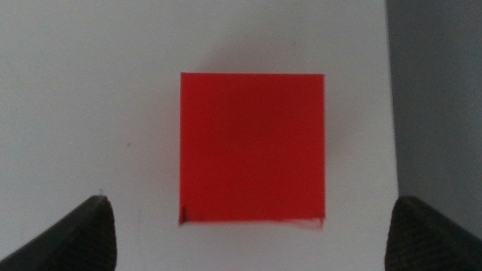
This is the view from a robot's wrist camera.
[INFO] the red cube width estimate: 51 mm.
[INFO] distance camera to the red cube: 154 mm.
